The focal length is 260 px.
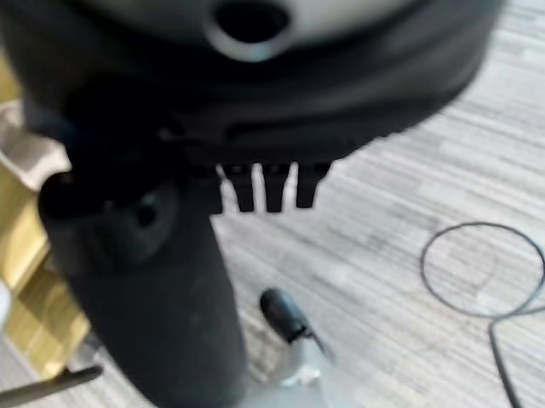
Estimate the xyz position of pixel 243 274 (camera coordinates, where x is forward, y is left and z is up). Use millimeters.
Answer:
(569, 64, -138)

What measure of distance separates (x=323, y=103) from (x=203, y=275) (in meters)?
0.056

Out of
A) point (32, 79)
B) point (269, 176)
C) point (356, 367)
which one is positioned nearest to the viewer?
point (32, 79)

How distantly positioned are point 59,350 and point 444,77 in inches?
26.42

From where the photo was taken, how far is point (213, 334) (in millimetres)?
82

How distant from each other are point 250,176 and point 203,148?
0.043m

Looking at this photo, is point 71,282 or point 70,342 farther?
point 70,342

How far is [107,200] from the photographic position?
56 millimetres

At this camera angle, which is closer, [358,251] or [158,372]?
[158,372]

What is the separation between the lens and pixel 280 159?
0.067 m

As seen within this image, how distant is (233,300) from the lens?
0.299 ft

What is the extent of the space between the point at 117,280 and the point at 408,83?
7.6 cm

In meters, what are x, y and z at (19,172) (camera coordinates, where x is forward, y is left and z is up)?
(0.361, 0.358, 0.055)

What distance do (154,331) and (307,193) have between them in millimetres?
86

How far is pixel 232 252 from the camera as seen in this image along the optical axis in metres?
0.588

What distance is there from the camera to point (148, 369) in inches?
3.06

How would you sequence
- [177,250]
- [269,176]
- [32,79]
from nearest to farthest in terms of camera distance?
[32,79] → [177,250] → [269,176]

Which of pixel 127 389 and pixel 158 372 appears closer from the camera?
pixel 158 372

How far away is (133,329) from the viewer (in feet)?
0.228

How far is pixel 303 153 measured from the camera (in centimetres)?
6.6

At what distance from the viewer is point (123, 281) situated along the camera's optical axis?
6.2 centimetres

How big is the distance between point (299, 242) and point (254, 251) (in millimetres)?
104

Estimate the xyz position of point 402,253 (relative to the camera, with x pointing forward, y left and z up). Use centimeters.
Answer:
(51.4, -26.1, -8.4)
